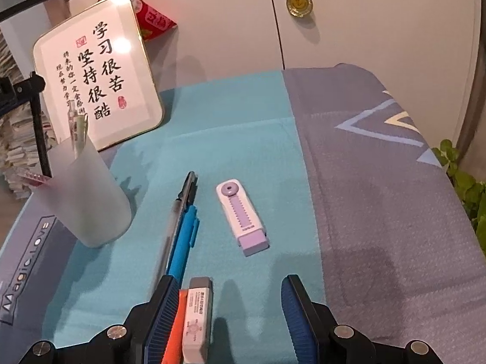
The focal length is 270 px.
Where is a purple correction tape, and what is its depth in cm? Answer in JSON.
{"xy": [242, 217], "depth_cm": 21.6}
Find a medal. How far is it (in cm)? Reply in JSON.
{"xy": [300, 4], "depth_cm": 42.2}
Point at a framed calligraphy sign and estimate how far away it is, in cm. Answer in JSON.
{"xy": [100, 75], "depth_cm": 33.5}
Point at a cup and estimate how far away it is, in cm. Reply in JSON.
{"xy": [87, 194], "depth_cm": 21.0}
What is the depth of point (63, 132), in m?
0.363
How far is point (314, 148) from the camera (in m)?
0.273
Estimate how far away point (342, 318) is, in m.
0.157
